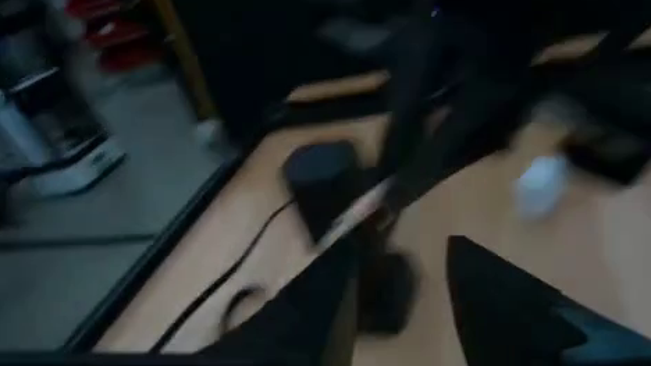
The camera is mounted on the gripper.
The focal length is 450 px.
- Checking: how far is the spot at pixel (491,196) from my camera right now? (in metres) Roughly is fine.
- Approximately 0.47 m.
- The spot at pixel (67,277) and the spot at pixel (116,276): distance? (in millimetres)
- approx 322 mm
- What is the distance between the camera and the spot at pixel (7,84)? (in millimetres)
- The camera is 2862 mm from the spot at pixel (7,84).
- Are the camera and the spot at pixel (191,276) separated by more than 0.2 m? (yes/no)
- yes
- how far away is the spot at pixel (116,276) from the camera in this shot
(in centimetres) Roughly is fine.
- 220 cm from the camera.
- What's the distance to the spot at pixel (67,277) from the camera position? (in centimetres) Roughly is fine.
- It's roughly 233 cm from the lens.
